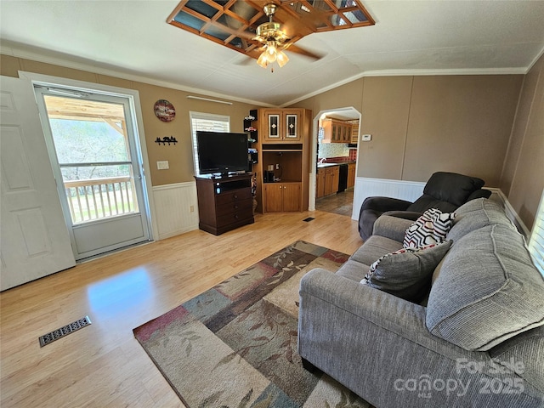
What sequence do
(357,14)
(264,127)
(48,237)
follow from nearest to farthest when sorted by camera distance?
(357,14), (48,237), (264,127)

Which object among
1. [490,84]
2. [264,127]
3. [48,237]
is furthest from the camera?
[264,127]

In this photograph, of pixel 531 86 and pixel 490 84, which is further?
pixel 490 84

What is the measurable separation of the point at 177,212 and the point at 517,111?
4900 mm

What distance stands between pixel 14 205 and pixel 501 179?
226 inches

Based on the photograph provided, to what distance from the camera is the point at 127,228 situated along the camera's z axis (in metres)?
3.08

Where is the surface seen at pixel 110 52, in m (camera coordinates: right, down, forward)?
(-1.64, -1.55, 2.23)

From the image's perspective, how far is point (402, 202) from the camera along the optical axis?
305 centimetres

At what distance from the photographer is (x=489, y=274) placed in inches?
30.6

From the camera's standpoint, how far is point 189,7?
1.76 meters

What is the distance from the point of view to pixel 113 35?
1.98 metres

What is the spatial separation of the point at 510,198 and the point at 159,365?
3.57 meters

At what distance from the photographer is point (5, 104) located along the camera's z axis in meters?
2.02

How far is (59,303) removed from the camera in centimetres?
200

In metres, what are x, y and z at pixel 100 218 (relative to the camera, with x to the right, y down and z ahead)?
(-2.23, 0.18, 2.85)

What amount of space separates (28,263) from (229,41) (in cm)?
308

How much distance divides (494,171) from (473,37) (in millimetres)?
1857

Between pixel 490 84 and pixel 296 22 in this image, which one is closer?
pixel 296 22

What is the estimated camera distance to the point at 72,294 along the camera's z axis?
2129 millimetres

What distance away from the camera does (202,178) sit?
138 inches

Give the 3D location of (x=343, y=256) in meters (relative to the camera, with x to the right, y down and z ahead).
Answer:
(0.91, 0.66, 2.77)

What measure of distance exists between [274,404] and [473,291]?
113 centimetres

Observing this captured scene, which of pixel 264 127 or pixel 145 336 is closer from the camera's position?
pixel 145 336
